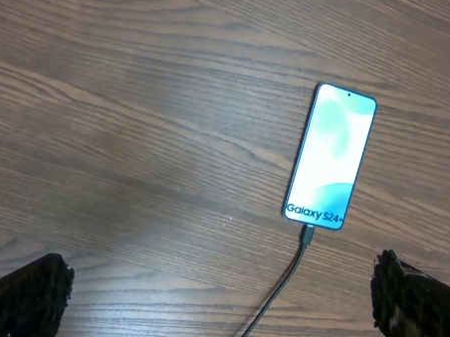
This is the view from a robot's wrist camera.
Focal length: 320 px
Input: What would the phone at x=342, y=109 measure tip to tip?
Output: 157mm
